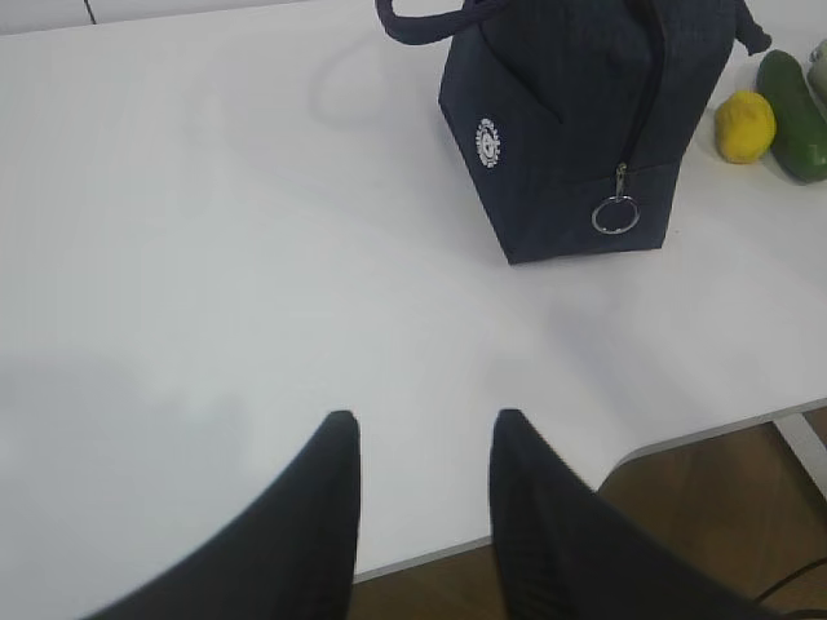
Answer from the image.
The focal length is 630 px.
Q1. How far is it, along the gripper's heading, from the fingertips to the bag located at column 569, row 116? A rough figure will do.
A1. 257 mm

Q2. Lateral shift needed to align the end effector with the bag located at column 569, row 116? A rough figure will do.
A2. 80 mm right

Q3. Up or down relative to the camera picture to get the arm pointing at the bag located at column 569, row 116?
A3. Up

